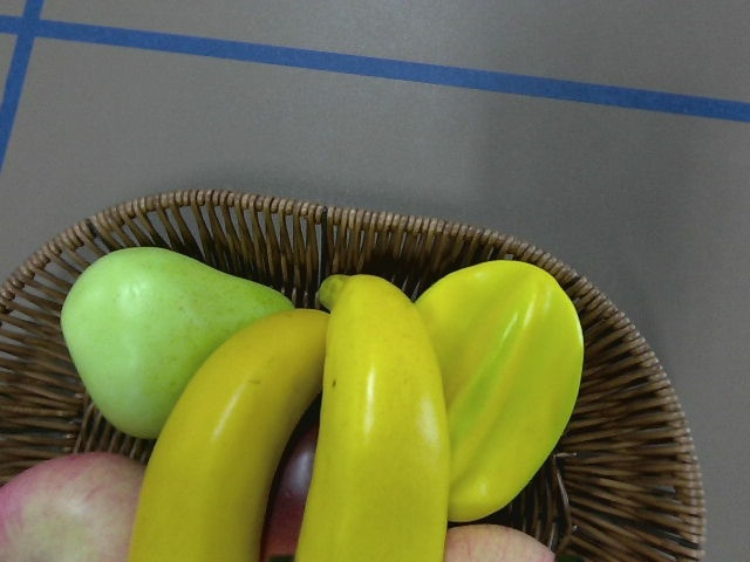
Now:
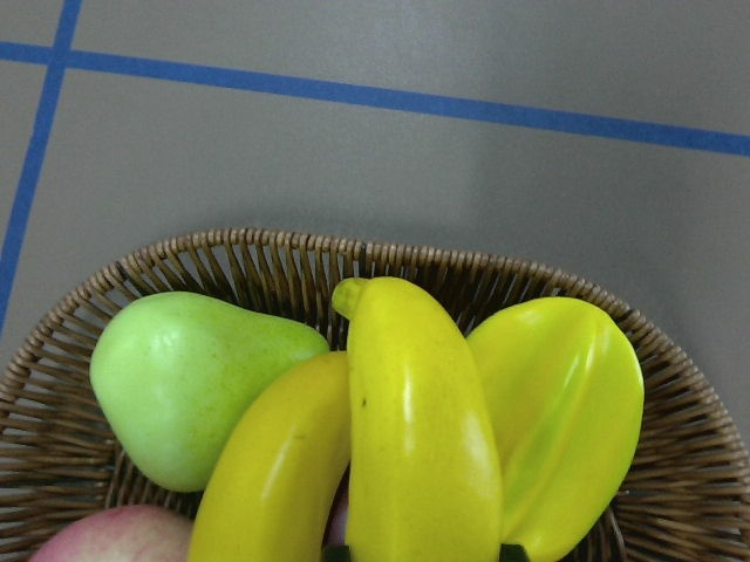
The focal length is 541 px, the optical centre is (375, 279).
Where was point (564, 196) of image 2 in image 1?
[506, 113]
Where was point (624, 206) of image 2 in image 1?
[566, 121]
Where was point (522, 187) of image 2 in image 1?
[463, 106]
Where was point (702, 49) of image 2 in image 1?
out of view
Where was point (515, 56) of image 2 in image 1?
out of view
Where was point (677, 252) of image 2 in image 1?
[621, 165]
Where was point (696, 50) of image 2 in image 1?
out of view
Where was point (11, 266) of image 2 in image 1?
out of view
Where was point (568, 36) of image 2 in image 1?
out of view
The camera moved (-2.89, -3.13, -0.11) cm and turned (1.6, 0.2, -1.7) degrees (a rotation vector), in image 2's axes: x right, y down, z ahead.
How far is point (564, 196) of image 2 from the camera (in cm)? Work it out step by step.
Match in image 1: (506, 113)
Lens distortion: small
Corrected for the turn = (506, 113) rotated by (-1.6, -0.2, 1.7) degrees = (508, 133)
Parallax in y = 133 − 196 = -63 px
Pixels from centre = 133 − 279 = -146 px
Depth = (focal length × move down − pixels from centre × move ahead) / parallax = (541 × (-3.13) − (-146) × (-0.11)) / (-63) = (-1693.33 − 16.06) / (-63) = -1709.39 / (-63) = 27.1 cm
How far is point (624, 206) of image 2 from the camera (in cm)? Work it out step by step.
Match in image 1: (566, 121)
Lens distortion: small
Corrected for the turn = (566, 121) rotated by (-1.6, -0.2, 1.7) degrees = (567, 143)
Parallax in y = 143 − 206 = -63 px
Pixels from centre = 143 − 279 = -136 px
Depth = (focal length × move down − pixels from centre × move ahead) / parallax = (541 × (-3.13) − (-136) × (-0.11)) / (-63) = (-1693.33 − 14.96) / (-63) = -1708.29 / (-63) = 27.1 cm
